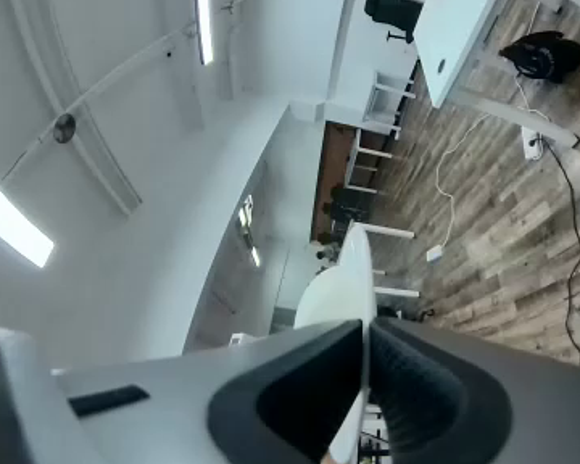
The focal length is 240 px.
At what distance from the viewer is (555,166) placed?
665mm

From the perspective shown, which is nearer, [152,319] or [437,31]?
[437,31]

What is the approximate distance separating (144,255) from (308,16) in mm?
3966

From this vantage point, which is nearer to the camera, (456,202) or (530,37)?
(530,37)

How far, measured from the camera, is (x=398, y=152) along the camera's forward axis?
3.586 m

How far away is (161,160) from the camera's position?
3.485m

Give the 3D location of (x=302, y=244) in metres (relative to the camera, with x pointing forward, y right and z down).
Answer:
(5.308, 0.253, 0.263)

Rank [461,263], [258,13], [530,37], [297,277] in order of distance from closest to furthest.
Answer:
[530,37]
[461,263]
[258,13]
[297,277]

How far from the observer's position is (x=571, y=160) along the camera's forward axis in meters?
0.569

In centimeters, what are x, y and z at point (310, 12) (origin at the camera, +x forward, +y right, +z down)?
(281.6, 8.4, -324.3)

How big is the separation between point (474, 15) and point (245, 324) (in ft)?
17.837

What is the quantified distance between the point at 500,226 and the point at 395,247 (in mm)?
2015

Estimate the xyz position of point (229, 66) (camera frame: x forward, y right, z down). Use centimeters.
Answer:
(357.8, -113.6, -263.8)

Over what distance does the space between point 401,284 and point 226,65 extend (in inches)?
166.86

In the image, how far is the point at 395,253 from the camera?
3027 millimetres

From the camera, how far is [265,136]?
12.197 ft

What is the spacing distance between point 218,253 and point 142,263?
0.938m

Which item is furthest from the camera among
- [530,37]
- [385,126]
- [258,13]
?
[385,126]

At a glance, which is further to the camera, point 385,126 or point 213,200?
point 385,126

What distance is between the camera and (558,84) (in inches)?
22.93

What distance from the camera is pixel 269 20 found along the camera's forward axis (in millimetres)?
3081

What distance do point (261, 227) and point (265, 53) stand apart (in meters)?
3.412

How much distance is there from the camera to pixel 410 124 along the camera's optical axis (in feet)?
10.321
